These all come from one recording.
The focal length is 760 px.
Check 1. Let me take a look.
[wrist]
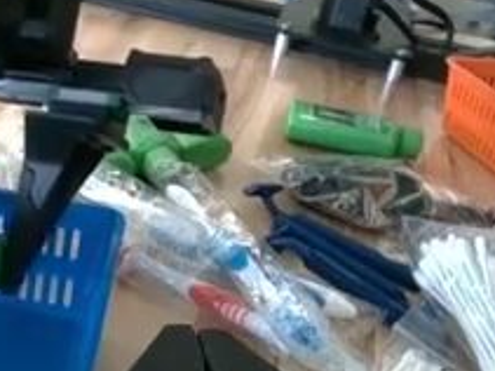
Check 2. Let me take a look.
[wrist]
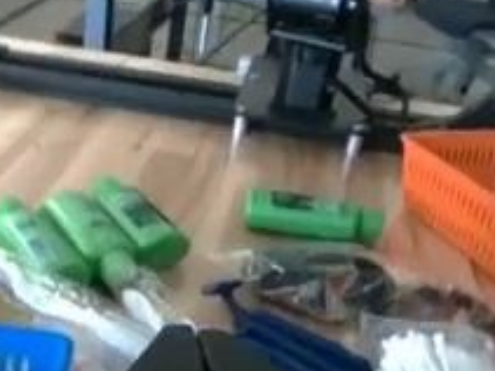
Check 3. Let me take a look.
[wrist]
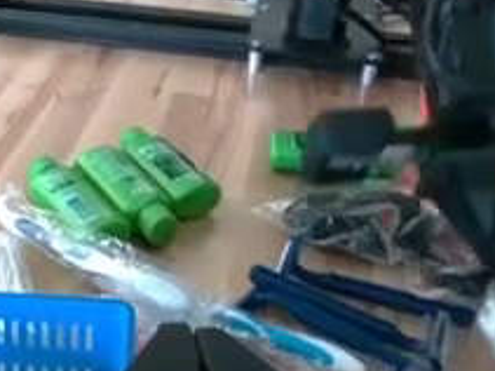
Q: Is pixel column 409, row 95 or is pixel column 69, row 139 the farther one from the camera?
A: pixel column 409, row 95
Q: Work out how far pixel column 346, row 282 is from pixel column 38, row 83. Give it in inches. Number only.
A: 14.7
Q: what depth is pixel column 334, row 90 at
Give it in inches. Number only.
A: 29.3
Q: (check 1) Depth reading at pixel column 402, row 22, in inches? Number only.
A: 30.6
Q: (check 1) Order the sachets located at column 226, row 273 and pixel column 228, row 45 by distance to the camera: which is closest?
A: sachets located at column 226, row 273
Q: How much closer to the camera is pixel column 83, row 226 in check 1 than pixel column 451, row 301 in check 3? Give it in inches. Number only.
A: 5.5
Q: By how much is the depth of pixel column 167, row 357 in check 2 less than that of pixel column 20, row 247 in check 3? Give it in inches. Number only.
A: 14.0
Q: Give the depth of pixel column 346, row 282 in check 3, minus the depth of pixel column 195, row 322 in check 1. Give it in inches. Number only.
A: 3.8
